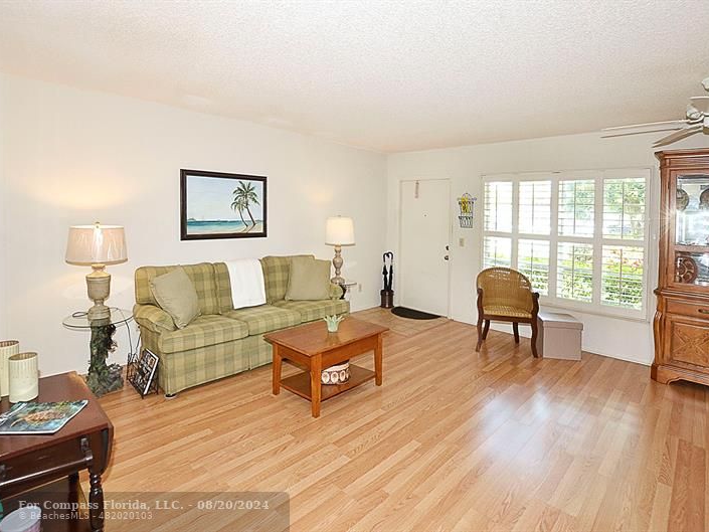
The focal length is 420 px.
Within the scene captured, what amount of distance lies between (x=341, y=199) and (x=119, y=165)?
293 cm

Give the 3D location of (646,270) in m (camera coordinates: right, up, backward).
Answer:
(3.08, -0.04, -4.41)

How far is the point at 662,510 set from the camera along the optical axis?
2186 mm

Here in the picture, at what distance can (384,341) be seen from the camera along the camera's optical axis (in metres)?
5.12

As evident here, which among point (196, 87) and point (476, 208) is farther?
point (476, 208)

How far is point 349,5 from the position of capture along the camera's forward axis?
202 cm

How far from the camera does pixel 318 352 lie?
315 centimetres

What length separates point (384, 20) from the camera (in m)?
2.16

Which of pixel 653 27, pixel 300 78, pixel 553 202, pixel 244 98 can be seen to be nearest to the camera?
pixel 653 27

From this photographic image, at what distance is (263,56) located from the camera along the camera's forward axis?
8.86 ft

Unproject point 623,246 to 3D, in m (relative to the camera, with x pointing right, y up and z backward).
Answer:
(2.91, 0.21, -4.53)

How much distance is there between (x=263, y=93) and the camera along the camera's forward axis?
3.53 metres

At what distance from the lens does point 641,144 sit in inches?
171

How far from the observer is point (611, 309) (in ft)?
15.2

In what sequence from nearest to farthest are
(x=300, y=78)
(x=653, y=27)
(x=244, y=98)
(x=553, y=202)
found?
(x=653, y=27)
(x=300, y=78)
(x=244, y=98)
(x=553, y=202)

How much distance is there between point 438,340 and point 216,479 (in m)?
3.25

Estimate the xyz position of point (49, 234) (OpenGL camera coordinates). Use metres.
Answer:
(-2.54, 0.26, -3.62)

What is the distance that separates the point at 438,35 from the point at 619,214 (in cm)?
335

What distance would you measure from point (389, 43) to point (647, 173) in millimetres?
3412

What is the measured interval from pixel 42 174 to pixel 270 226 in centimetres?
227

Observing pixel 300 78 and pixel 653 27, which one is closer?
pixel 653 27

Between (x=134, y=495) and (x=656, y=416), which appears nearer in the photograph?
(x=134, y=495)

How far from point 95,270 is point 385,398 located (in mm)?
2591
